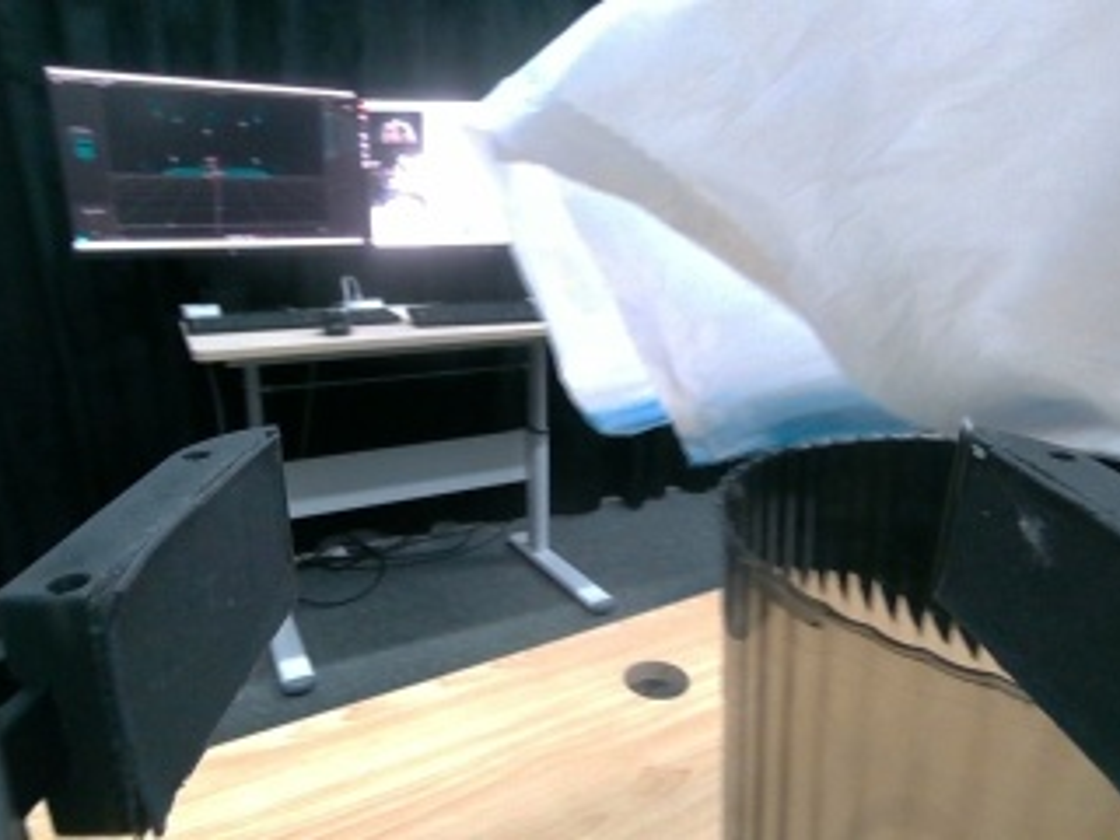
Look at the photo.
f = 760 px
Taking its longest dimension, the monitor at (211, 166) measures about 59.3cm.
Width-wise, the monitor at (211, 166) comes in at 34.1cm.
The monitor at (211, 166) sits 158.7cm from the camera.
